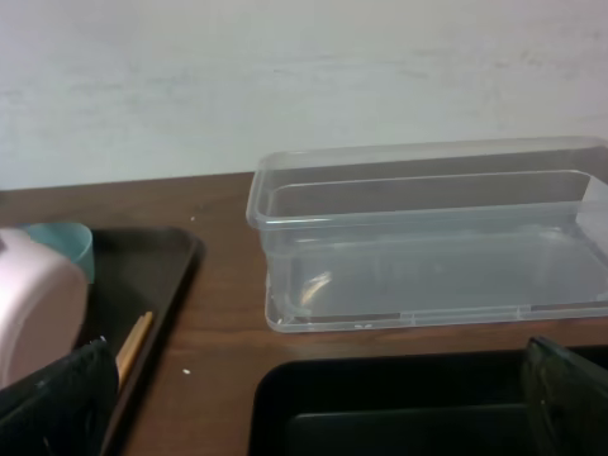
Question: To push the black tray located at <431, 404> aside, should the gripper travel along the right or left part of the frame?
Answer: Right

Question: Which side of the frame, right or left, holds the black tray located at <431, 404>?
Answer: Right

